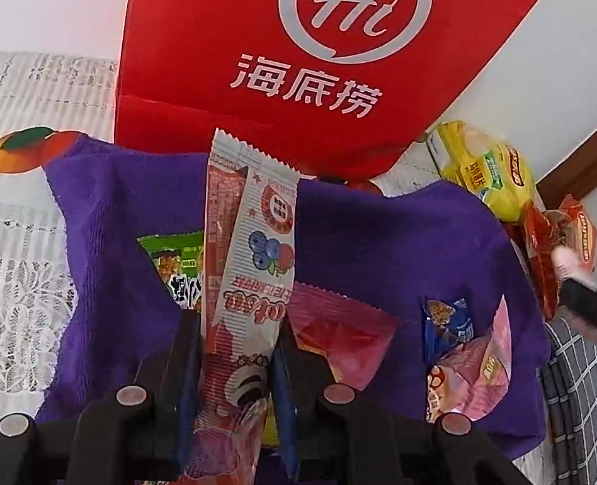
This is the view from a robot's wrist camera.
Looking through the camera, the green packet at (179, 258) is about 7 inches away.
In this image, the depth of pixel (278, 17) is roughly 7 inches.
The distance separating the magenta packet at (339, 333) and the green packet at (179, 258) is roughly 3 inches.
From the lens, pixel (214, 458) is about 4 inches away.
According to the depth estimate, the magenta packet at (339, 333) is 7 inches from the camera.
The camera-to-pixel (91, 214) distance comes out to 7 inches.
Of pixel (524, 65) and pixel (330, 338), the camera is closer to pixel (330, 338).
